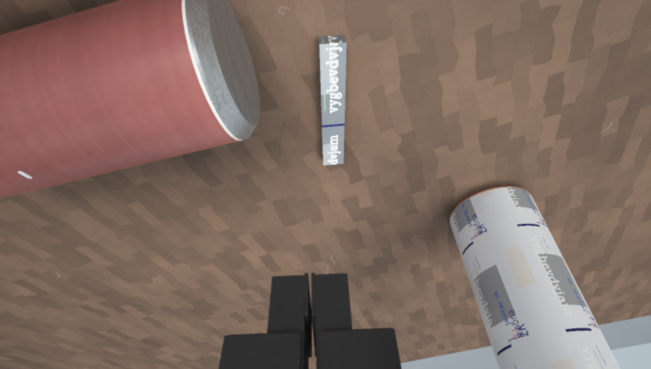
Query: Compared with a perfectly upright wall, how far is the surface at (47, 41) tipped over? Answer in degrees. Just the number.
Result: 13
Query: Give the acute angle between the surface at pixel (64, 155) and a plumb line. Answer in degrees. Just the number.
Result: 90
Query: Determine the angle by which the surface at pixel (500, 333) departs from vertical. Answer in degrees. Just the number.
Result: 0
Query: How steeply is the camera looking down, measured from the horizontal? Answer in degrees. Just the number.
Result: 39
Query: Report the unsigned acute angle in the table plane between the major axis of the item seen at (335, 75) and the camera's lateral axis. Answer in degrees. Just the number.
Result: 89
